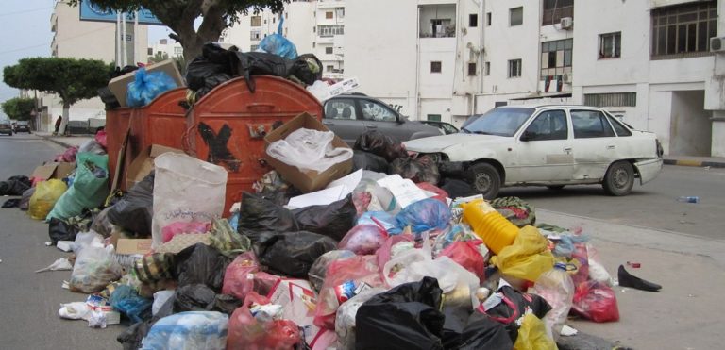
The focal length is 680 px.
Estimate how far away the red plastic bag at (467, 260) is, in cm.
480.1
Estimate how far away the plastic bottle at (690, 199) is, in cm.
1135.9
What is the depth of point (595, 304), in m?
4.781
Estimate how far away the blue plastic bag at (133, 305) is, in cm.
498.8
